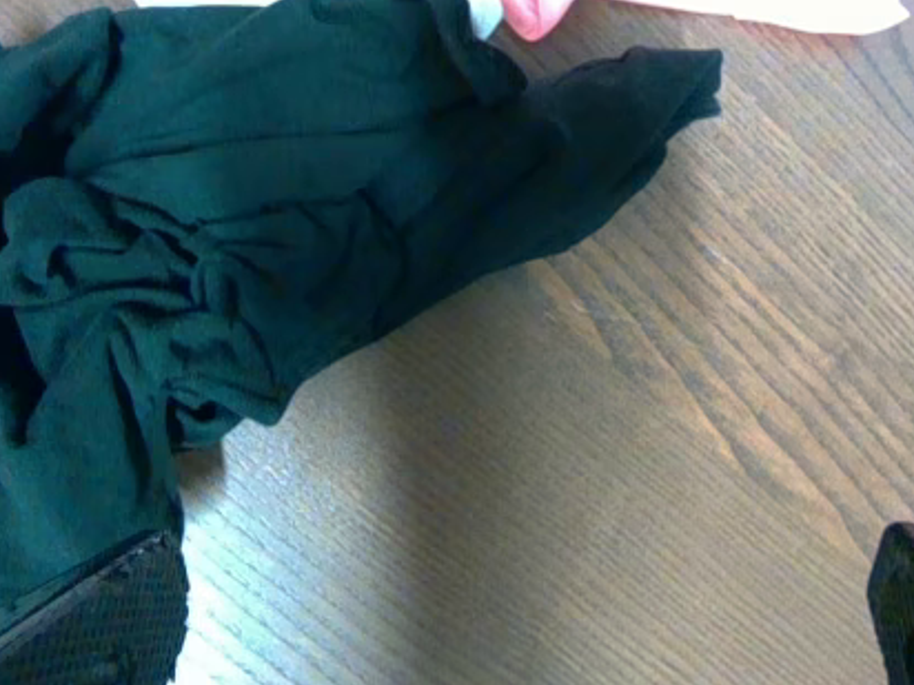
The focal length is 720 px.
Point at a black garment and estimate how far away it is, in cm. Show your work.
Position in the image: (185, 189)
Endpoints: (60, 27), (308, 375)
Span in the image = √((308 − 60)² + (375 − 27)²) = 427 px
Real span ≈ 11.9 cm
Depth = focal length × real span / span in the image = 720 × 11.9 / 427 = 20.1 cm
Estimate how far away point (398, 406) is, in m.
0.261
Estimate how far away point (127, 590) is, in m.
0.086
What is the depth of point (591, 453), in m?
0.284
